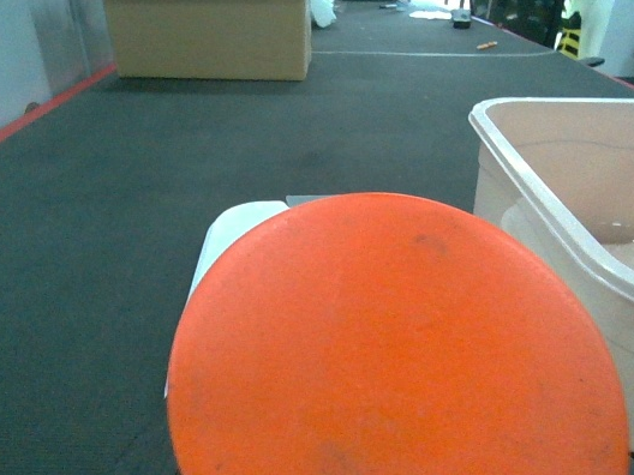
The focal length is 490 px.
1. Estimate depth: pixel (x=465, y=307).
2.8 in
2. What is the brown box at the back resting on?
The brown box is resting on the dark, flat surface.
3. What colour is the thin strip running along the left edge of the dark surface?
Red
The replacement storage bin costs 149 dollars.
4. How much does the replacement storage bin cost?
The replacement storage bin costs 149 dollars.
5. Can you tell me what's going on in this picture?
A big round orange object fills the foreground above a dark, flat surface, with an open container and a brown box also in view.
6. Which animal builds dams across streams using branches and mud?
The beaver
